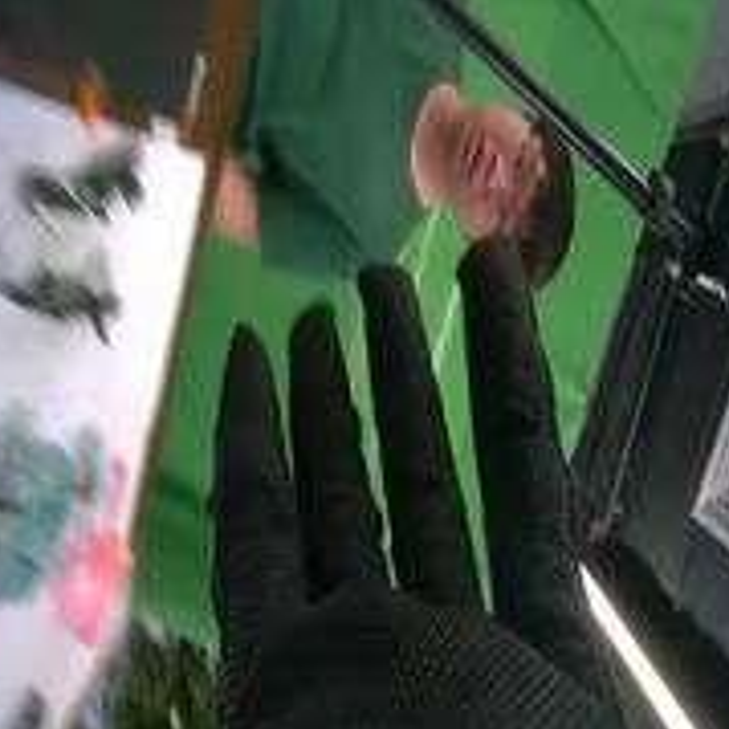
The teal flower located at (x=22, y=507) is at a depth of 0.218 metres.
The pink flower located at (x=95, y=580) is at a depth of 0.338 metres.
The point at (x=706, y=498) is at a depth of 1.969 metres.
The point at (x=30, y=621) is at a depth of 0.284 metres.
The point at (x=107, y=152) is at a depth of 0.250 metres.
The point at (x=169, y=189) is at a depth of 0.348 metres.
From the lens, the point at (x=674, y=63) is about 1.433 metres away.
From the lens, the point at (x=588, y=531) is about 2.802 metres away.
